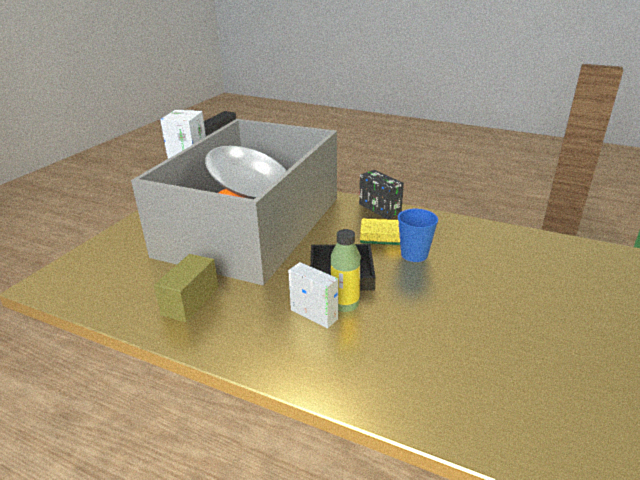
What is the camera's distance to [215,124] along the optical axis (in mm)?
2980

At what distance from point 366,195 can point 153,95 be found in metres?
3.26

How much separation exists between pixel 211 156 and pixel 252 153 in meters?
0.11

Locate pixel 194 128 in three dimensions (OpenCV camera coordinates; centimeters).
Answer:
(-28.3, -25.2, 113.6)

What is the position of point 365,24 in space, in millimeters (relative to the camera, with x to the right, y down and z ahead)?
(343, -1623, 3791)

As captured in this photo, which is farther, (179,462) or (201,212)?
(179,462)

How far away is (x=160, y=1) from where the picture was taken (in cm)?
377.5

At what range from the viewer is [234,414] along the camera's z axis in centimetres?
153.7

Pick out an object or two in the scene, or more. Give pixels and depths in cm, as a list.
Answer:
- sponge (380, 232): 102.7 cm
- block (186, 287): 82.0 cm

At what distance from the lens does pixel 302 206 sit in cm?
102.8

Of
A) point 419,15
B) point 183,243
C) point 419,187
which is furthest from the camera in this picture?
point 419,15

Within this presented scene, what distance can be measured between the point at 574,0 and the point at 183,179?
122.03 inches

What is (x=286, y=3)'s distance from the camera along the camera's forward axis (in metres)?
4.00

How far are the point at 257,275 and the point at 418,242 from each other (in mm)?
308

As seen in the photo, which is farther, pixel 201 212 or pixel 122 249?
pixel 122 249

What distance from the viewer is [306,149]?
3.869ft

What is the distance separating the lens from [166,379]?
1663 millimetres

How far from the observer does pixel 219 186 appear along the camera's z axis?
1.19 meters
